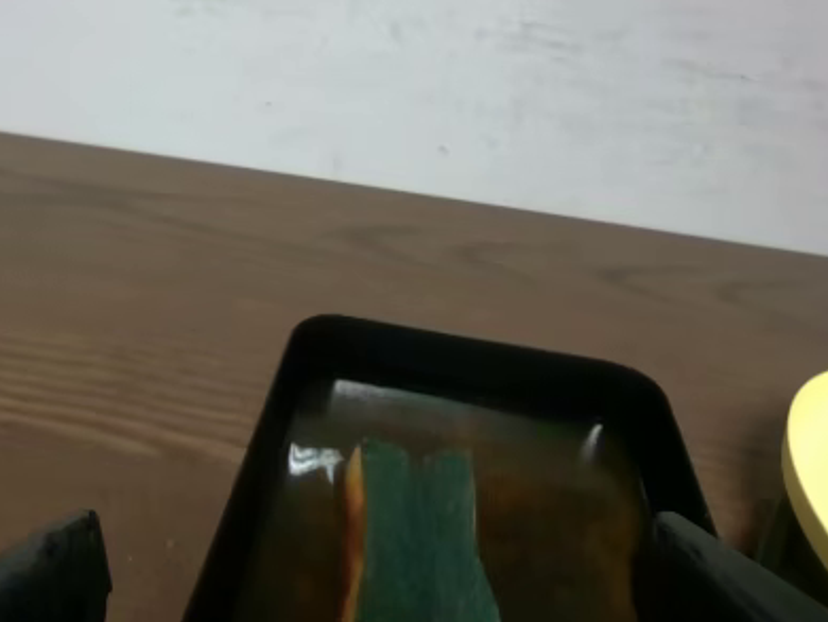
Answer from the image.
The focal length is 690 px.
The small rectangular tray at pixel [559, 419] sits 0.289 m from the gripper's fingertips.
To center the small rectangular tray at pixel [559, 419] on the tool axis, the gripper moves 0.099 m right and 0.143 m down.
